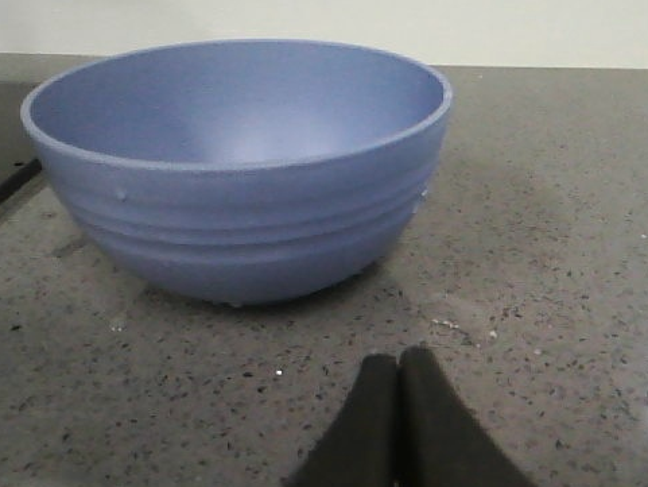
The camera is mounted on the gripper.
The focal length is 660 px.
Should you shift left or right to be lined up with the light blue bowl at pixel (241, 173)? left
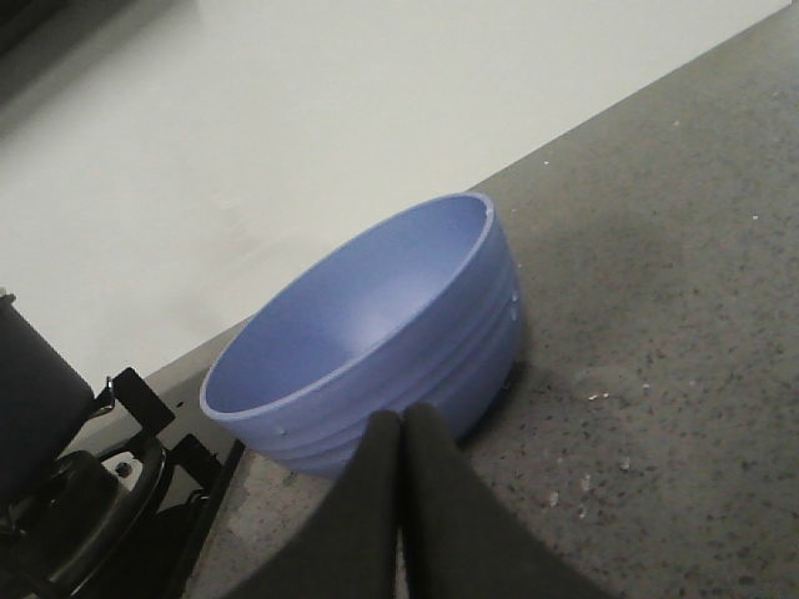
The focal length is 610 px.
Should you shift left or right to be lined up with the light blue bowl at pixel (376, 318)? left
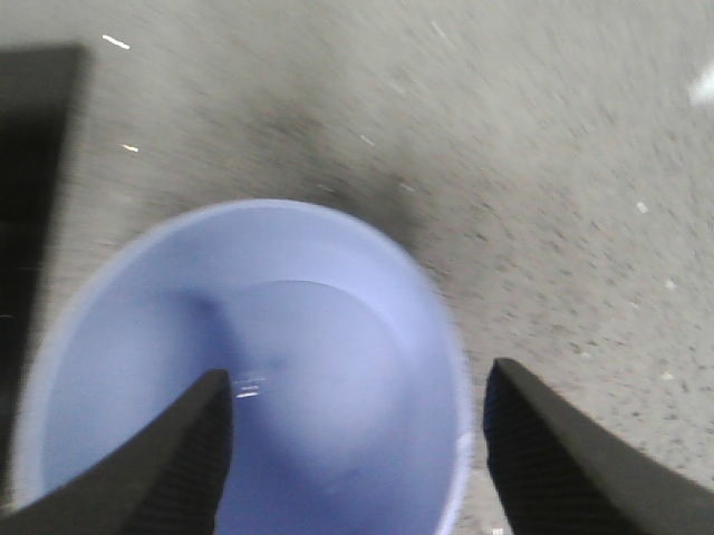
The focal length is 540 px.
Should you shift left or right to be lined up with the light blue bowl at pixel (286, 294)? left
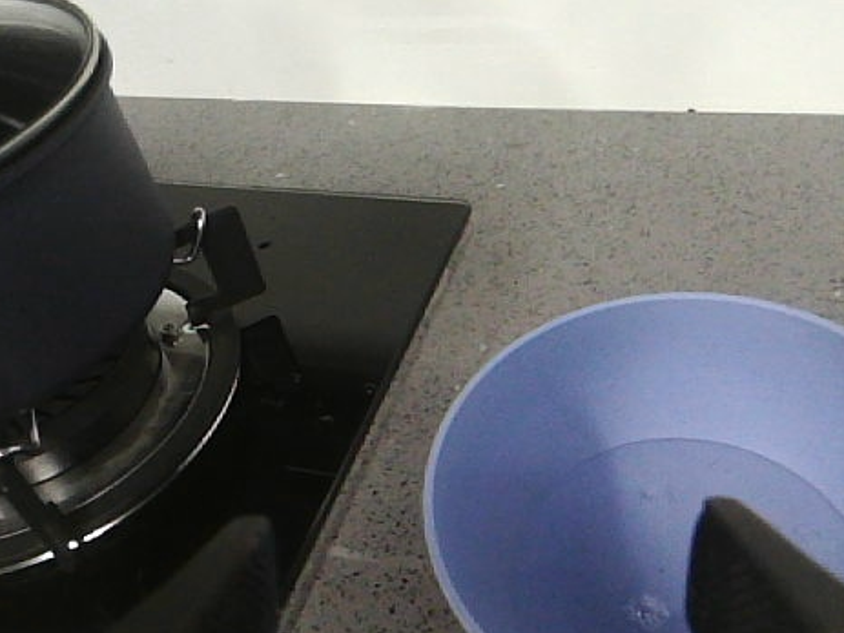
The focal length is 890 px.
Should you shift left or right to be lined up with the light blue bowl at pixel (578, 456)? right
